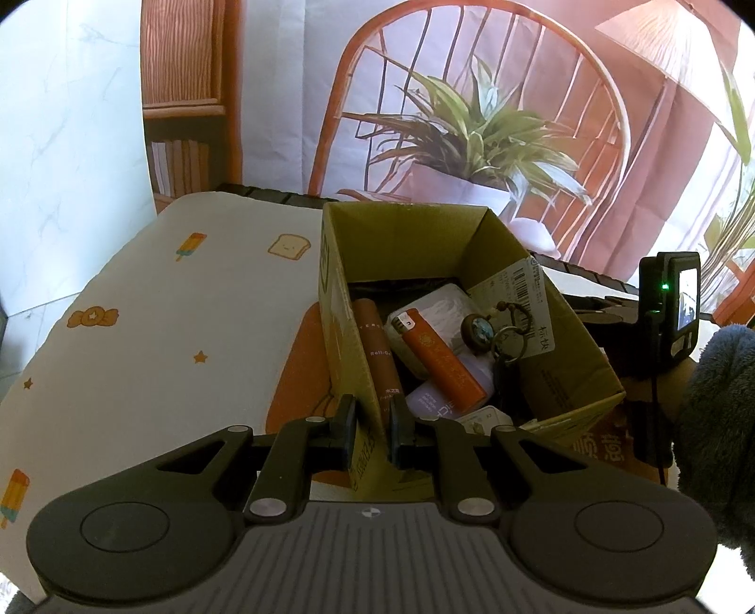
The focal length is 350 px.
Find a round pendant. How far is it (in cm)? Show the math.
Location: (490, 331)
Edge pixels: (468, 315), (486, 352)
Size in pixels = sqrt((486 - 468)^2 + (352 - 315)^2) = 41 px
Physical size: about 3.1 cm
Distance from the camera = focal length * physical size / size in pixels = 350 * 3.1 / 41 = 26.5 cm
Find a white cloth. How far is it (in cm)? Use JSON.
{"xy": [155, 302], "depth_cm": 29.2}
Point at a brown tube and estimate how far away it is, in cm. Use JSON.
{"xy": [377, 354], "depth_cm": 19.8}
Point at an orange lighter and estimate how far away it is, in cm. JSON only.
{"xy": [441, 359], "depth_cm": 23.2}
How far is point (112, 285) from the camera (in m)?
0.295
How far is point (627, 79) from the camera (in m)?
0.268
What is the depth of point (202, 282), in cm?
32.0
